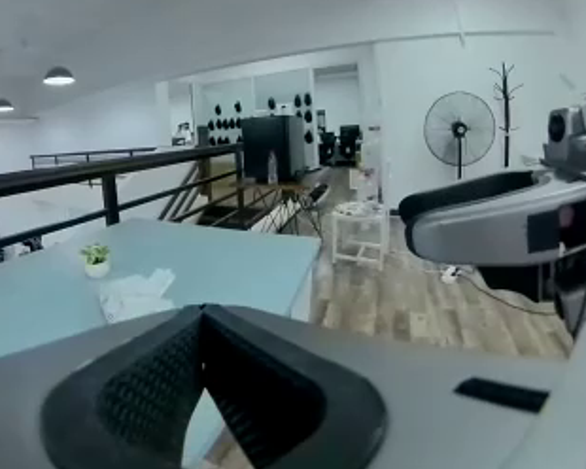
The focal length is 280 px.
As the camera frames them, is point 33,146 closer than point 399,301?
No

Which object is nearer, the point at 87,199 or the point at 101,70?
the point at 101,70

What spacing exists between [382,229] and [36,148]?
6.562 meters

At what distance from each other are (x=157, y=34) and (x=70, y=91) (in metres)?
2.301

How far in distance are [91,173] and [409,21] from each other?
3650mm

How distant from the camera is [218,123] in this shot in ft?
17.898

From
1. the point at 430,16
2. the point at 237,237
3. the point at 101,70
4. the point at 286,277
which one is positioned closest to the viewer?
the point at 286,277

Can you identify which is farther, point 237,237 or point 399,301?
point 399,301

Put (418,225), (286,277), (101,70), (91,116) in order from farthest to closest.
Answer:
(91,116)
(101,70)
(286,277)
(418,225)

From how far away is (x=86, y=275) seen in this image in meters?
0.602

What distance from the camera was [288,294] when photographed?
63.0 cm

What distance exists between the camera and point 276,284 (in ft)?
2.182

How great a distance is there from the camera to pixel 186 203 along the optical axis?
12.628 feet

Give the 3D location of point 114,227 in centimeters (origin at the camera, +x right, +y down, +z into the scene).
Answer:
(-68.4, 0.3, 97.8)

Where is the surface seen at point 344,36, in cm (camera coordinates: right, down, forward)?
(77.1, -228.5, 301.4)

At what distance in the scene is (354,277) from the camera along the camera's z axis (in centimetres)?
235.4

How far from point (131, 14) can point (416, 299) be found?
17.023ft

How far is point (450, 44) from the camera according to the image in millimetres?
2854

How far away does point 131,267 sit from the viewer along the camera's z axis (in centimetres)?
67.4

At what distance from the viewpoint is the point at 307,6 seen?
292.4cm

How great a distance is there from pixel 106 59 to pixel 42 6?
1438 mm

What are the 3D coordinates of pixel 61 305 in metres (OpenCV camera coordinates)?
(-0.452, 0.176, 0.470)

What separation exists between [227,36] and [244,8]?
1.503ft
